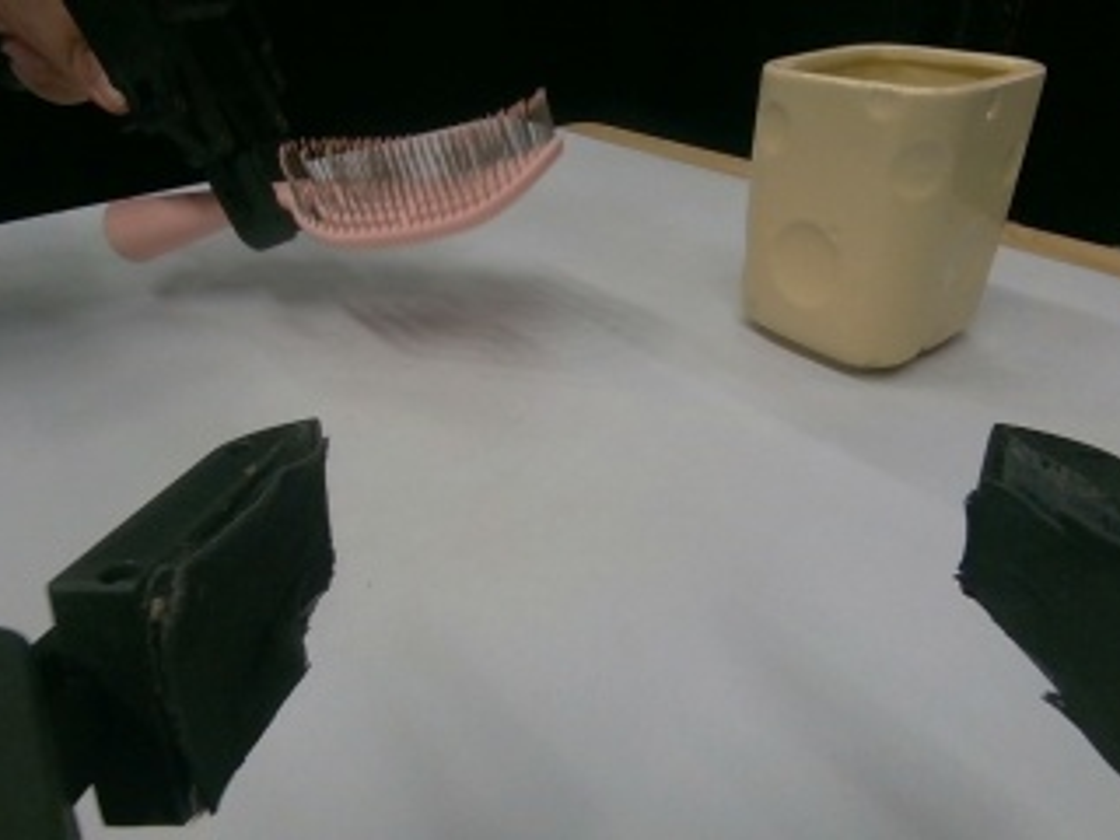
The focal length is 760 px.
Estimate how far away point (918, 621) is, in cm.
20.4
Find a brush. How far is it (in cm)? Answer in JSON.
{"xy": [414, 173], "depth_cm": 31.3}
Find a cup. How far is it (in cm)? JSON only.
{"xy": [887, 194], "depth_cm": 26.4}
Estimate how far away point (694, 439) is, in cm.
27.7
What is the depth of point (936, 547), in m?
0.227
